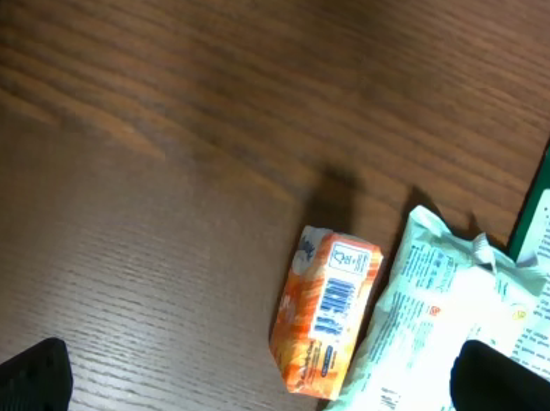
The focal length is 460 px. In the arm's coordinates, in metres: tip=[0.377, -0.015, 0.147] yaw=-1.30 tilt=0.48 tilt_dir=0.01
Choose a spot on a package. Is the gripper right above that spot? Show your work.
Package: pixel (336, 260)
Going straight down, the gripper lands at: (219, 268)
Offset right in the image ≈ 0.050 m
Offset up in the image ≈ 0.010 m
Image right, in the arm's axes = (cos(yaw), sin(yaw)) = (cos(-1.30), sin(-1.30)) = (0.267, -0.964)
Image up, in the arm's axes = (-sin(yaw), cos(yaw)) = (0.964, 0.267)
Move = offset right × image right + offset up × image up = 0.050 × (0.267, -0.964) + 0.010 × (0.964, 0.267) = (0.023, -0.046) m
Goal = tip + move = (0.377, -0.015) + (0.023, -0.046) = (0.400, -0.061) m
Distance to move = √(0.023² + (-0.046)²) = 0.051 m
Lined up (within 0.02 m)? 0.051 ≥ 0.02, so no
